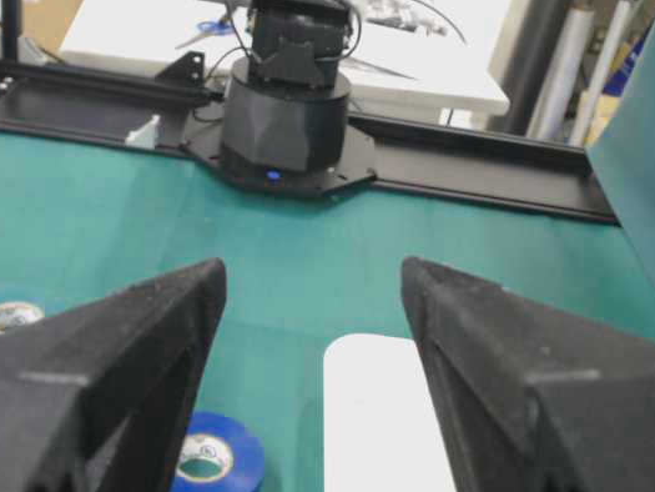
<question>What's the camera depth reading for the surface at (x=318, y=256)?</question>
<answer>27.8 in.</answer>
<question>Report the depth value at the surface at (x=368, y=31).</question>
<answer>57.8 in.</answer>
<question>What depth would a depth sensor at the camera report for the surface at (x=247, y=185)?</question>
<answer>30.1 in.</answer>
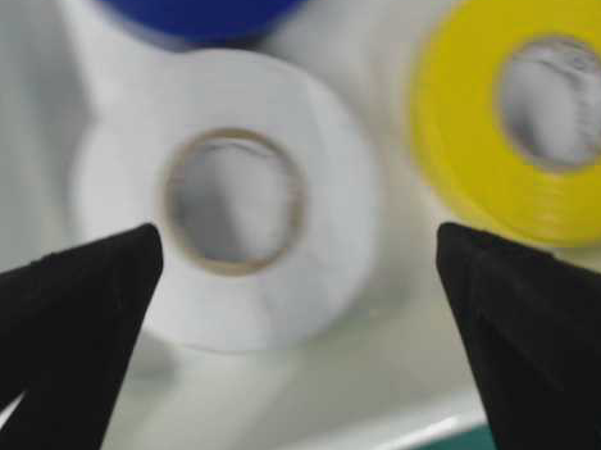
<question>What's the camera depth reading for the surface at (x=287, y=318)?</question>
<answer>8.8 in.</answer>
<question>Report the depth value at the surface at (x=438, y=341).</question>
<answer>9.1 in.</answer>
<question>What depth would a depth sensor at the camera report for the surface at (x=324, y=140)?</question>
<answer>9.1 in.</answer>
